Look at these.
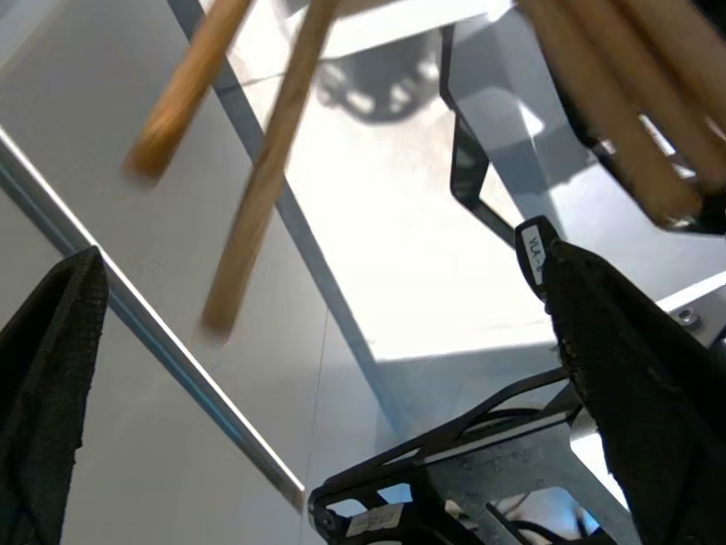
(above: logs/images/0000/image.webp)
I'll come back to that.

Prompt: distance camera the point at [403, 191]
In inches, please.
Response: 37.8

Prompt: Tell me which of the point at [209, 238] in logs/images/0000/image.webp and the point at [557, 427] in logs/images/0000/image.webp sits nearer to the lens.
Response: point at [557, 427] in logs/images/0000/image.webp

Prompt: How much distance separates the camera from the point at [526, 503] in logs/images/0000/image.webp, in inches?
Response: 14.7

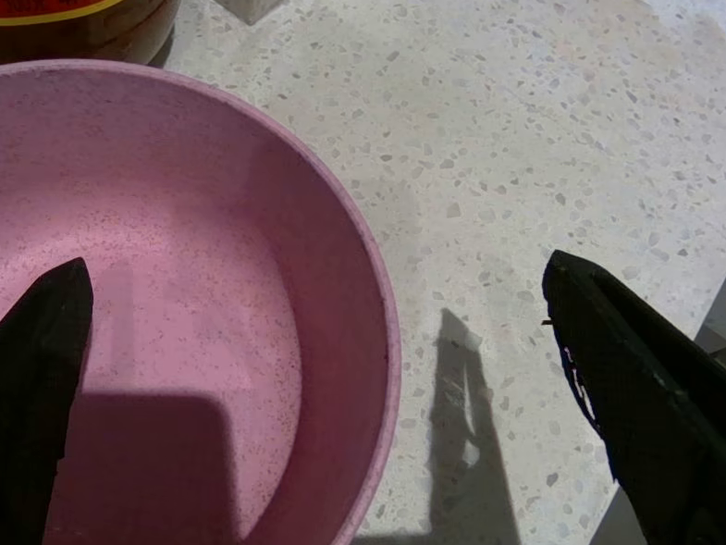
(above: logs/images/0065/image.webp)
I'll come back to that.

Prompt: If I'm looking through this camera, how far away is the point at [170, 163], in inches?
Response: 5.5

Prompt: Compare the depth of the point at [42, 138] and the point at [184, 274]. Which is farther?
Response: point at [184, 274]

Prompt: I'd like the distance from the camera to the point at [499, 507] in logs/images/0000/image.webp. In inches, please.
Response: 14.9

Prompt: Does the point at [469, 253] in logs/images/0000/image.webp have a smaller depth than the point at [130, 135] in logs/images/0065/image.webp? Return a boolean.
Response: false

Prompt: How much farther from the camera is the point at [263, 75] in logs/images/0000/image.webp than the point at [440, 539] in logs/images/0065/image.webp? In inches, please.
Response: 26.9

